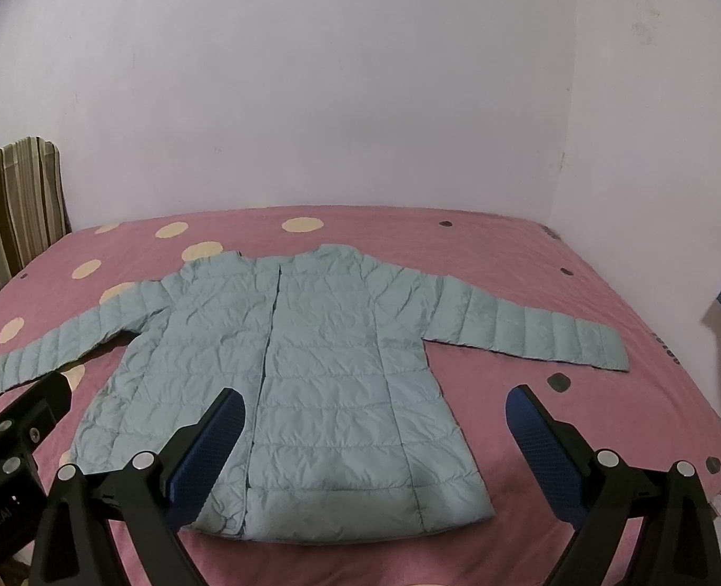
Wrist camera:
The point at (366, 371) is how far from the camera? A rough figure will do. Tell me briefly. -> I'd say 0.41 m.
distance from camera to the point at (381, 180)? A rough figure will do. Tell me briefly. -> Roughly 0.91 m.
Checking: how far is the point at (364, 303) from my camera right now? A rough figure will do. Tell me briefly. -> 0.54 m or so.
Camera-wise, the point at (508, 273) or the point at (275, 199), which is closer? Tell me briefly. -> That would be the point at (508, 273).
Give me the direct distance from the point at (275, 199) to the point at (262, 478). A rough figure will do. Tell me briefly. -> My estimate is 0.84 m.
